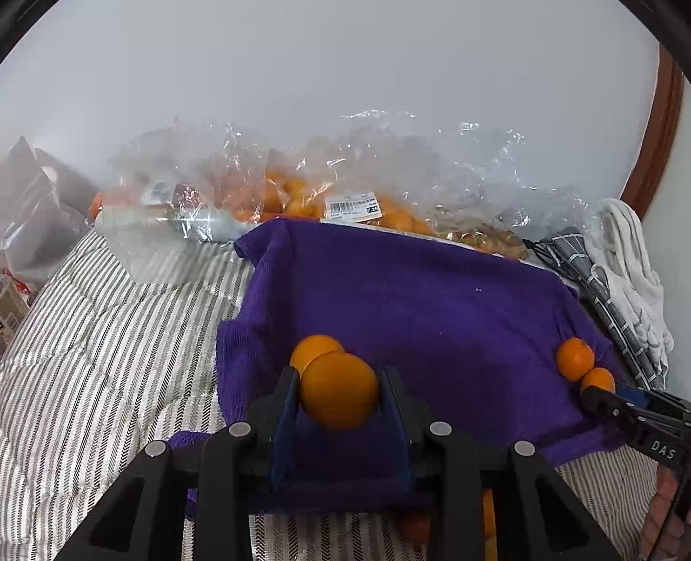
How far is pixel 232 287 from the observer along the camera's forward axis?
214mm

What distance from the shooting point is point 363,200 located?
30.6cm

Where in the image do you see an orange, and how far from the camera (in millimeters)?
(339,398), 102 millimeters

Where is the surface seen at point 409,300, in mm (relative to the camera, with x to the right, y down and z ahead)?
(54, 16, 234)

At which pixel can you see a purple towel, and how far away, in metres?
(414, 296), 0.240 metres

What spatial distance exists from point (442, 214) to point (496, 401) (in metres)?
0.22

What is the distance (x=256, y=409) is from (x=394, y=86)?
0.36m

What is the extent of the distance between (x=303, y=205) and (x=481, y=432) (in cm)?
25.8

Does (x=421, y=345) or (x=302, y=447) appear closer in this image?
(x=302, y=447)

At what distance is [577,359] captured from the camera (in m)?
0.18

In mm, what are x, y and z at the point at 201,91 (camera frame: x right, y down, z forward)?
(-177, -241, 266)

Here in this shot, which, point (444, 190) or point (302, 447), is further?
point (444, 190)

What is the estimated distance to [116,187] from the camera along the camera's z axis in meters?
0.21

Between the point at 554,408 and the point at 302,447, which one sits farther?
the point at 554,408

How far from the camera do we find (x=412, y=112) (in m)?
0.31

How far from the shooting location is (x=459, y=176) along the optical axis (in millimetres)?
324

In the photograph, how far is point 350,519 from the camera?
4.06 inches

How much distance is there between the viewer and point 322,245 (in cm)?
23.6

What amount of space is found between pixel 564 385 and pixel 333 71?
0.41 meters
